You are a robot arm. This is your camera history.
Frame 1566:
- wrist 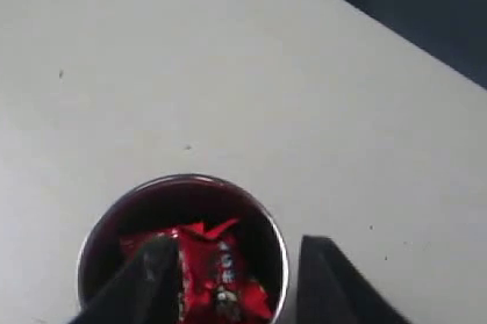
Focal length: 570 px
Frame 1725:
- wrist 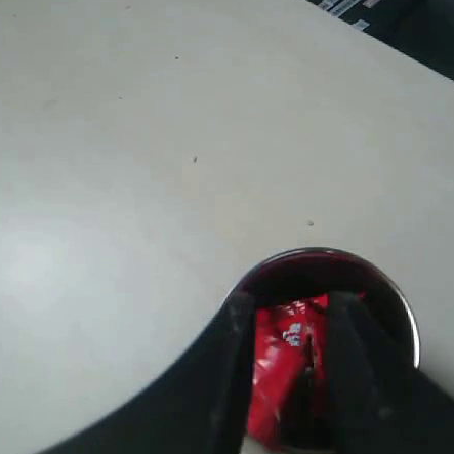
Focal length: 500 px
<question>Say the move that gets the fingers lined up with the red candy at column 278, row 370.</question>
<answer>Left by 0.4 cm and down by 2.7 cm.</answer>
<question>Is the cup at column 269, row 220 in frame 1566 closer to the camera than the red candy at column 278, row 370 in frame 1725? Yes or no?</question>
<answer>No.</answer>
